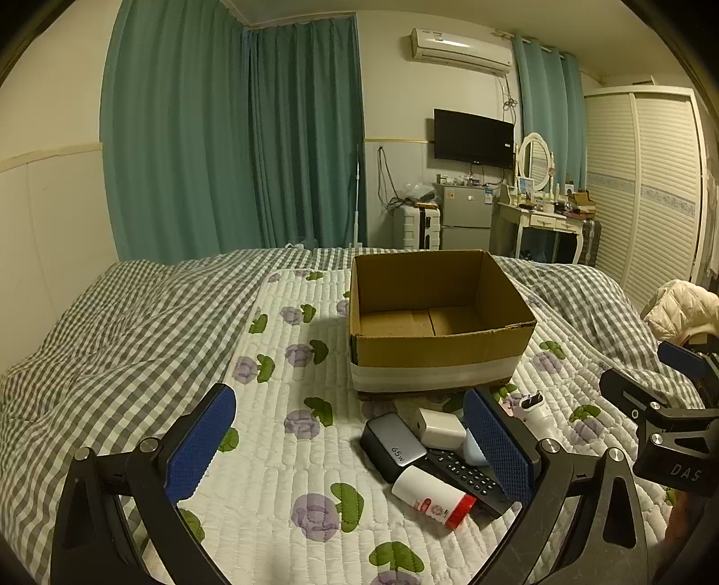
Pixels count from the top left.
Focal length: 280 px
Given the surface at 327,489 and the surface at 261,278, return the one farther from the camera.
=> The surface at 261,278
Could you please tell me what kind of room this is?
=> It appears to be a bedroom, seen from over a bed.
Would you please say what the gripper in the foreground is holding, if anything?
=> The gripper in the foreground isn't holding anything; its jaws are open.
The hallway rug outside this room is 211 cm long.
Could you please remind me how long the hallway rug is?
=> It is 211 cm long.
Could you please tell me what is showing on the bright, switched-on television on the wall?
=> The television on the wall actually looks switched off, as its screen is dark.
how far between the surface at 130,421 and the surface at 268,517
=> About 15.3 cm
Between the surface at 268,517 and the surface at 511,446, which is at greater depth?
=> The surface at 268,517
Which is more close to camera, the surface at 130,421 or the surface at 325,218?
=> The surface at 130,421
